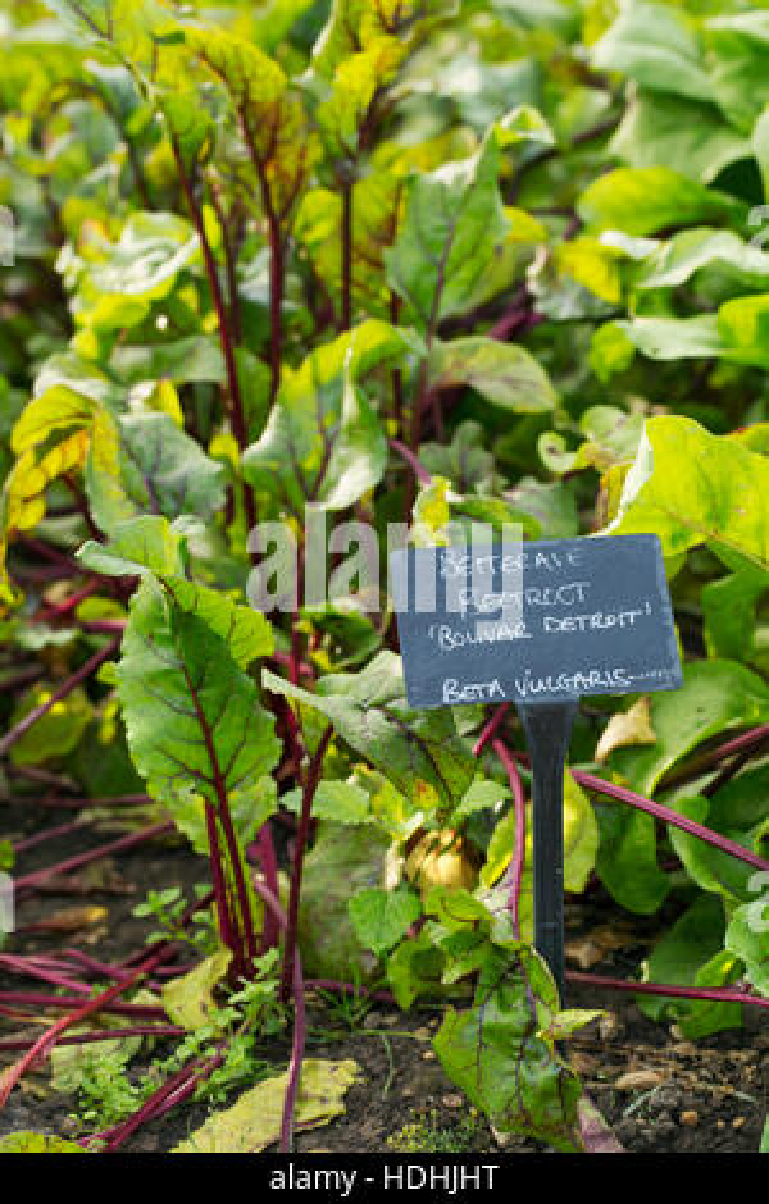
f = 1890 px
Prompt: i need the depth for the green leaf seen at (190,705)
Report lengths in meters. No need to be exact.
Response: 0.71 meters

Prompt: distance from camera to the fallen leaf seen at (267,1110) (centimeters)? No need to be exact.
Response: 70 centimeters

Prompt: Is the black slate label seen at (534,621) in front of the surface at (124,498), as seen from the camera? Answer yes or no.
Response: yes

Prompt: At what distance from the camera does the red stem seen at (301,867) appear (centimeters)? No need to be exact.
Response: 74 centimeters

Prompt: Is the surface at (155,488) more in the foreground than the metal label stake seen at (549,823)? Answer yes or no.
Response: no

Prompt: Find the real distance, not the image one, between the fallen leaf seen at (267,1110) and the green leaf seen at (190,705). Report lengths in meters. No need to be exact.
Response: 0.15 meters

